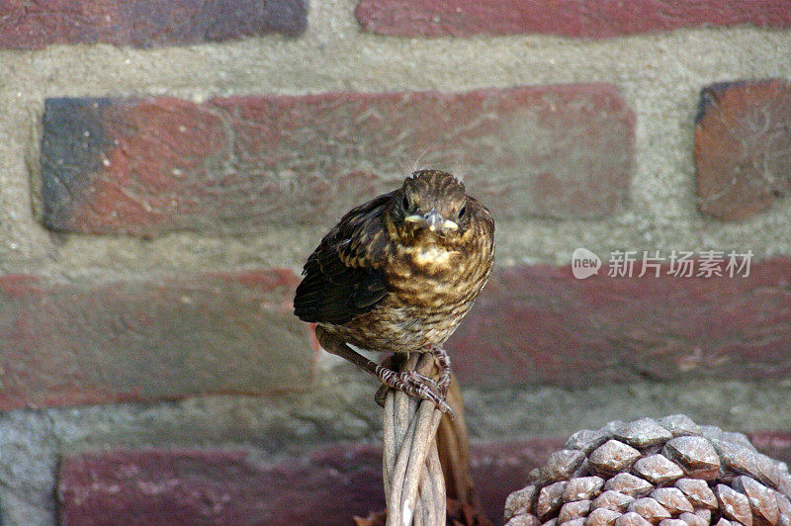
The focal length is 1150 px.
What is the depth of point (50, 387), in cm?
46.3
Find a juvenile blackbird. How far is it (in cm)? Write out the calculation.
Location: (400, 277)
Endpoints: (345, 358), (462, 184)
Apparent size = √((462 − 345)² + (358 − 184)²) = 210 px
True size ≈ 7.2 cm
Depth = focal length × true size / apparent size = 1150 × 7.2 / 210 = 39.4 cm
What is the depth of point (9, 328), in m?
0.45
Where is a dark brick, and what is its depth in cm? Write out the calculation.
Location: (326, 155)
Endpoints: (45, 167), (631, 143)
Apparent size = √((631 − 45)² + (167 − 143)²) = 586 px
True size ≈ 22.9 cm
Depth = focal length × true size / apparent size = 1150 × 22.9 / 586 = 44.9 cm
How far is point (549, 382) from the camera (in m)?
0.48
